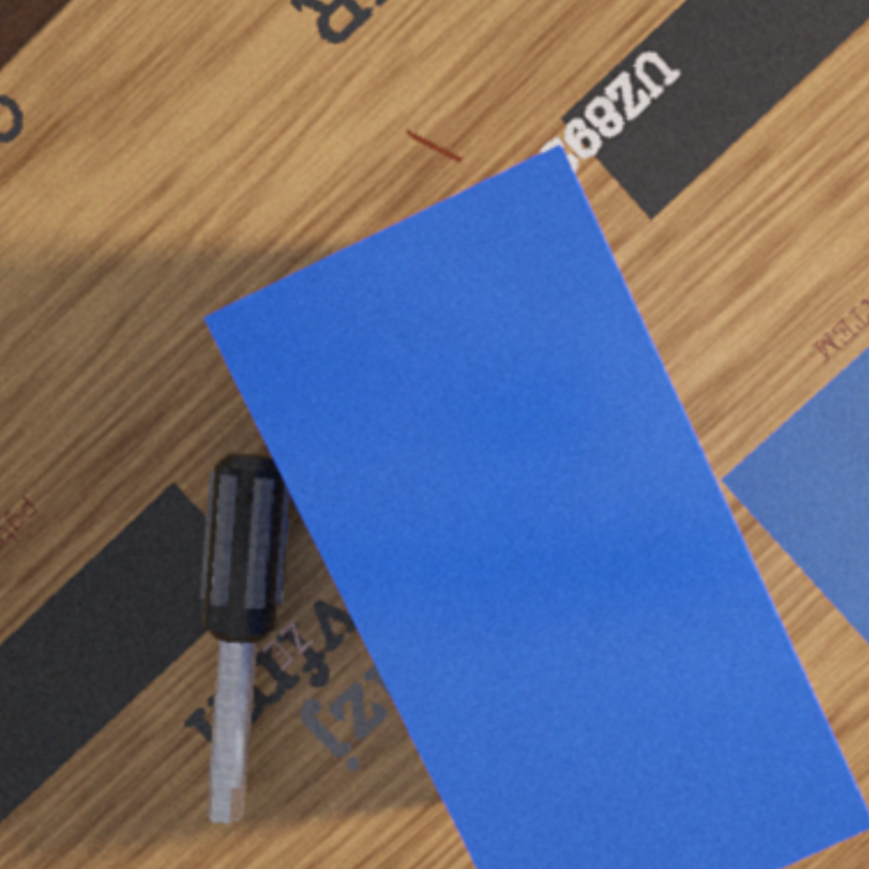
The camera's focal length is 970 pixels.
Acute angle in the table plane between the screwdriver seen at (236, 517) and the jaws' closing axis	85 degrees
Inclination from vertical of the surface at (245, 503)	84 degrees
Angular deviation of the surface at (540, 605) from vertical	90 degrees
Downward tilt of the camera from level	84 degrees
